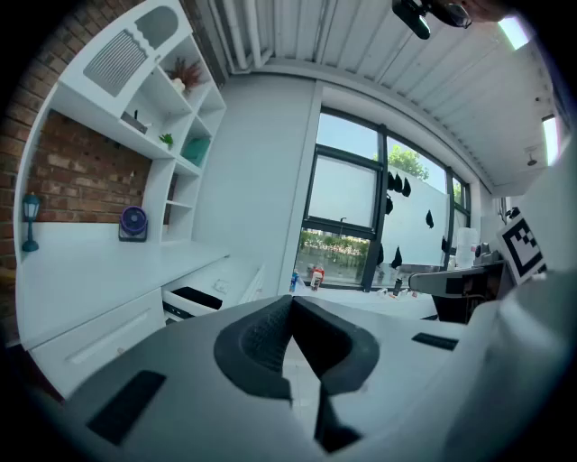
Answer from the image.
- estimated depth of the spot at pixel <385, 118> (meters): 1.319
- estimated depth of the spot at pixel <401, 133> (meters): 1.457
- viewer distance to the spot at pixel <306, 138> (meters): 1.088
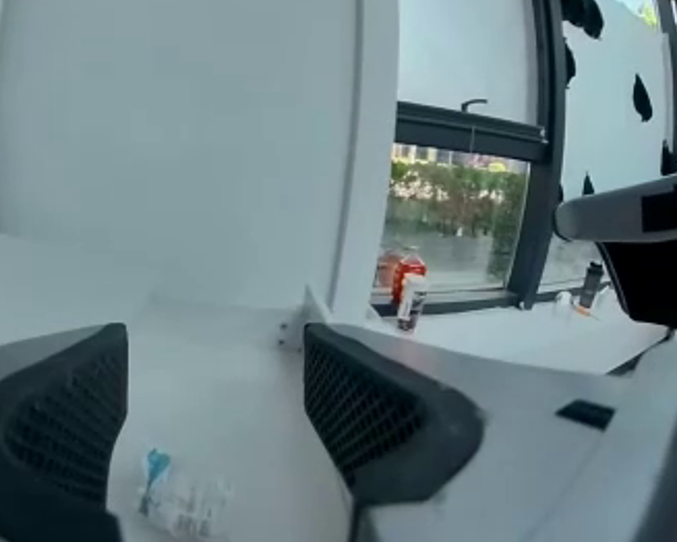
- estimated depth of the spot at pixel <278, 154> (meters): 0.609
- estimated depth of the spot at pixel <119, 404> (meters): 0.079
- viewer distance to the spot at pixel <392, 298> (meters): 1.215
